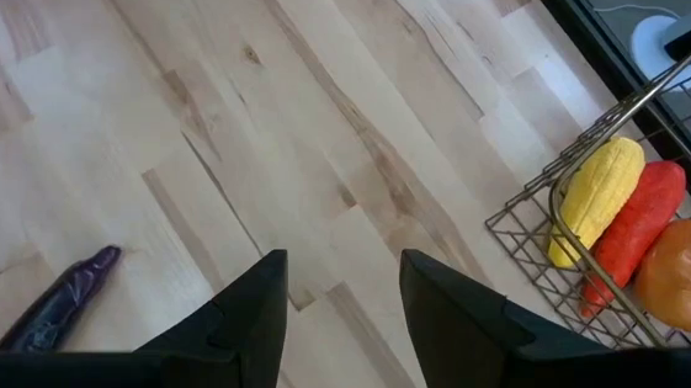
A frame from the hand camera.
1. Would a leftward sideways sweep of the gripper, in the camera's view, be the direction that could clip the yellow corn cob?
No.
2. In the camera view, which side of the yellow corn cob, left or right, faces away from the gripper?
Right.
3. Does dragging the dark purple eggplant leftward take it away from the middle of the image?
Yes.
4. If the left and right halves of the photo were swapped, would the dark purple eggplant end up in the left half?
No.
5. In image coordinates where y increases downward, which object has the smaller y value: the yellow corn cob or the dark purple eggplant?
The yellow corn cob.
